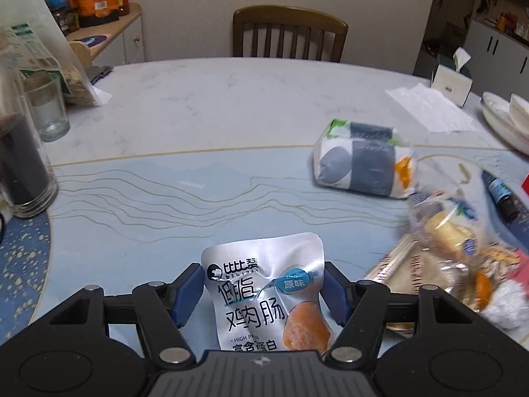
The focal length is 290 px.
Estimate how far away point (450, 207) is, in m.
0.215
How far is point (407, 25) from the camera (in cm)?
108.1
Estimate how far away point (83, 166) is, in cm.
28.4
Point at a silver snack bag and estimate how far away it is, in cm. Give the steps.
Position in the image: (263, 284)
Edge pixels: (213, 302), (319, 292)
Size in pixels = √((319 − 213)² + (302 − 292)²) = 106 px
True size ≈ 5.3 cm
Distance from the camera = focal length × true size ÷ size in pixels = 290 × 5.3 ÷ 106 = 14.5 cm
